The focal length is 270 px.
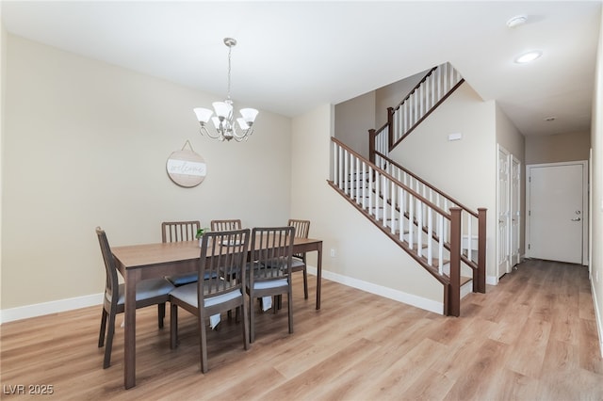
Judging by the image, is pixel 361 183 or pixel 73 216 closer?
pixel 73 216

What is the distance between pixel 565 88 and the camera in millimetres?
3523

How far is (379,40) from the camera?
8.63 ft

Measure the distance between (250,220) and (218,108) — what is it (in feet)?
7.91

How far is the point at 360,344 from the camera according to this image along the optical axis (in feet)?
7.46

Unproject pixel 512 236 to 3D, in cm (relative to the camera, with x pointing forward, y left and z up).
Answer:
(482, -369, -64)

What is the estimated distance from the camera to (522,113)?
446 cm

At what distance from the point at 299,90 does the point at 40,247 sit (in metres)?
3.48

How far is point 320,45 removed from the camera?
2740 mm

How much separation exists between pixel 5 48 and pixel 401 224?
446 centimetres

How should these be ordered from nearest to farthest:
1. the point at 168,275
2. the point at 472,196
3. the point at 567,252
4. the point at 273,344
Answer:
1. the point at 168,275
2. the point at 273,344
3. the point at 472,196
4. the point at 567,252

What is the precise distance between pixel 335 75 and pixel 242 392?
3.32 m

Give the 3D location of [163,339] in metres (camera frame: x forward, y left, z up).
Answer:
(2.32, 1.17, -1.17)

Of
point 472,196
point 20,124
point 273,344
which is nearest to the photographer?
point 273,344

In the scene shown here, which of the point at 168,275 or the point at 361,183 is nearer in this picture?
the point at 168,275

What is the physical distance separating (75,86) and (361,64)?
10.3ft

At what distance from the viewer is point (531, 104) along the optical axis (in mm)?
4070

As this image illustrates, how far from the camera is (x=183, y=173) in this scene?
371cm

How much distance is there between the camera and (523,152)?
5.80 metres

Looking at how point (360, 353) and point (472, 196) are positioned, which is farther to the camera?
point (472, 196)

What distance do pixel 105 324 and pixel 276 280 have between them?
1366 mm

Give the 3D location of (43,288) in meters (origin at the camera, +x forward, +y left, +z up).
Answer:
(2.79, 2.61, -0.89)

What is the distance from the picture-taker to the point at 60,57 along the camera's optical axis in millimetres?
2883
